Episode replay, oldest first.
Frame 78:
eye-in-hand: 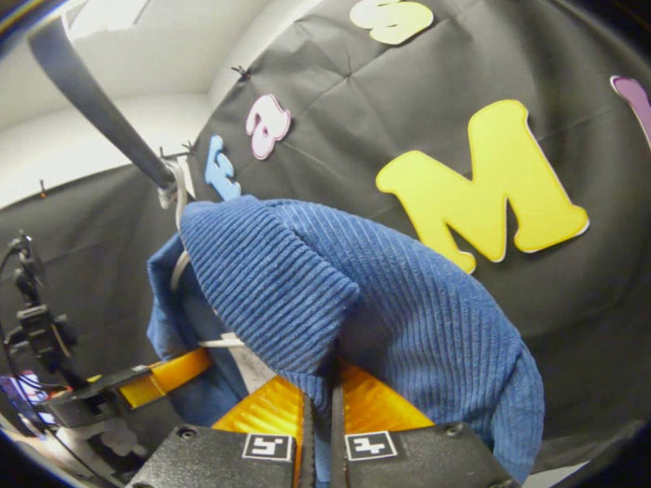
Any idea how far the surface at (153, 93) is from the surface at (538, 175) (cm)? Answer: 248.8 cm
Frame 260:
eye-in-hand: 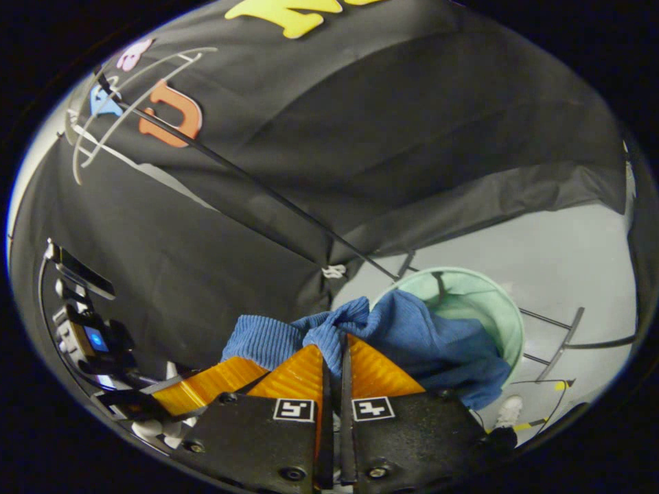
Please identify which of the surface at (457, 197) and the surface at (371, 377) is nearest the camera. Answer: the surface at (371, 377)
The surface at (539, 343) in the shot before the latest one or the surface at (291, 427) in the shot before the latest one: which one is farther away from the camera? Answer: the surface at (539, 343) in the shot before the latest one
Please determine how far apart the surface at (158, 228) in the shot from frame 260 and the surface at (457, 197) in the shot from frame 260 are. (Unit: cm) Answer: 126.0 cm
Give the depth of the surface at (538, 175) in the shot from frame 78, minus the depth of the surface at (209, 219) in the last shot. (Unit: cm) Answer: -45.4 cm
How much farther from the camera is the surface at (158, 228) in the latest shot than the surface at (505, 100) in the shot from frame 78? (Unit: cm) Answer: 45.1 cm
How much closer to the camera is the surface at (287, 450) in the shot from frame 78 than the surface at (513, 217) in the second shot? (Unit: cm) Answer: 55.4 cm
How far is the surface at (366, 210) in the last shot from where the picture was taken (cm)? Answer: 81.4 cm
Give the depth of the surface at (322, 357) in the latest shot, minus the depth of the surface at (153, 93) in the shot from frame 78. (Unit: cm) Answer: -143.7 cm
